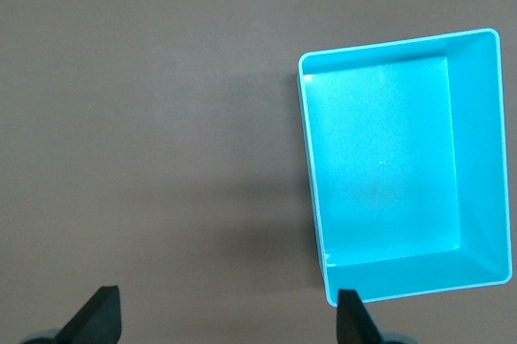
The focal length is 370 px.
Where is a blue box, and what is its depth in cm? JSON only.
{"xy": [403, 126], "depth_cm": 54.5}
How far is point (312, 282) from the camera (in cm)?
57.2
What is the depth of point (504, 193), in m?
0.461
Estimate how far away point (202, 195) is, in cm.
55.7
